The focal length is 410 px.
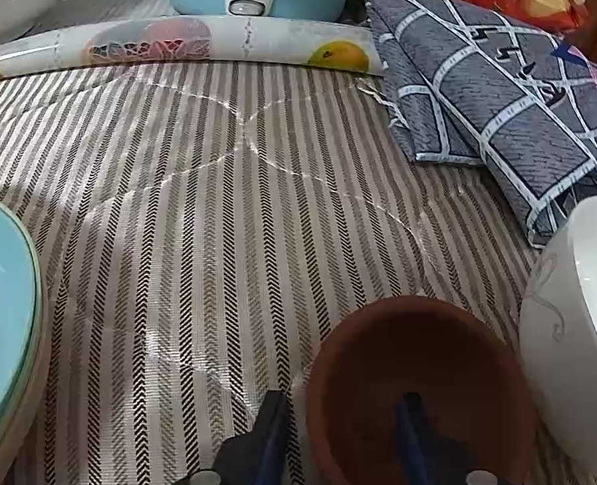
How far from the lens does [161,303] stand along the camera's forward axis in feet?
0.451

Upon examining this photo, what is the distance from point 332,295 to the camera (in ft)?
0.498

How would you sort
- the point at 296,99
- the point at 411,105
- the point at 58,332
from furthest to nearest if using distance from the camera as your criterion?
the point at 296,99
the point at 411,105
the point at 58,332

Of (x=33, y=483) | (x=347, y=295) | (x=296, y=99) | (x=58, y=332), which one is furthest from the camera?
(x=296, y=99)

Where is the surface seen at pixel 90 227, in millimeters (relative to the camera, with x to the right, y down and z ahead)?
(-85, -8, 151)

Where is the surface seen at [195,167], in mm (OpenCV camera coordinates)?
(-47, -35, 183)

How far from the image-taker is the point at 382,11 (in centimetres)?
21.9

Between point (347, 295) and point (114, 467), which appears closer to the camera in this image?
point (114, 467)

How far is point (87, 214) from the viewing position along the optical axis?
0.515 ft

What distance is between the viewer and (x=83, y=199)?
160 mm

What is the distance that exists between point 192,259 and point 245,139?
77 mm

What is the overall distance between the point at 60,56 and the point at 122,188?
12.9cm

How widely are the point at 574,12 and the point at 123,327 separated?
367 millimetres

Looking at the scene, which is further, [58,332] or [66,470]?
[58,332]

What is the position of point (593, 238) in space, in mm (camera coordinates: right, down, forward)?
(120, -6, 136)

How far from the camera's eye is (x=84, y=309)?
130mm

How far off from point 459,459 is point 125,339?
0.108 m

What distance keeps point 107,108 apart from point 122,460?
0.178 metres

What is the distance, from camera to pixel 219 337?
133 mm

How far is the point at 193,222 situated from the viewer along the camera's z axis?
16.2 centimetres

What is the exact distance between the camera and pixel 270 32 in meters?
0.231

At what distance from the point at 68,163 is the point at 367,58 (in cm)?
18.8
